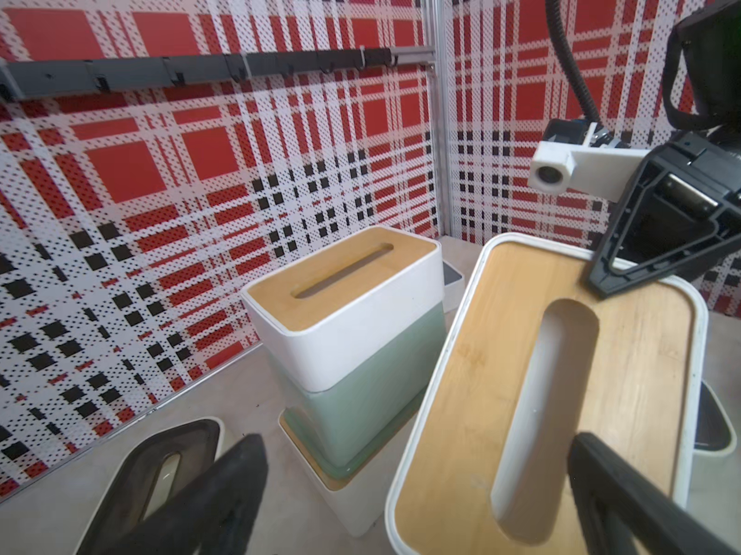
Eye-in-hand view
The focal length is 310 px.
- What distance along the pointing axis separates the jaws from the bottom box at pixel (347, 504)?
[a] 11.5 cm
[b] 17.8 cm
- a
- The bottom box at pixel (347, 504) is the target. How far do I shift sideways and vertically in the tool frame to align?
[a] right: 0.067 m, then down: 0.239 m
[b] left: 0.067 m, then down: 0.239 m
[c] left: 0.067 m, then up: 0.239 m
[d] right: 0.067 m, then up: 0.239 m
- b
